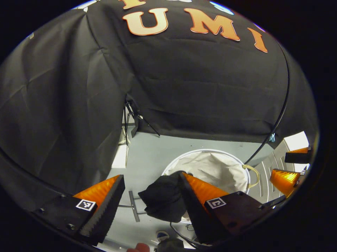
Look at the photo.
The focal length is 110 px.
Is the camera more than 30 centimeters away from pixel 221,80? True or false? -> True
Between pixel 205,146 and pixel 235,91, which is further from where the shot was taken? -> Probably pixel 205,146.
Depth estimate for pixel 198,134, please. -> That's 88.6 centimeters.
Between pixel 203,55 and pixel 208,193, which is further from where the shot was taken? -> I'd go with pixel 203,55.
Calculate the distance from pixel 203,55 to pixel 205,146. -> Around 72.1 centimeters, point to point.
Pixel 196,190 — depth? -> 10.3 centimeters, roughly.
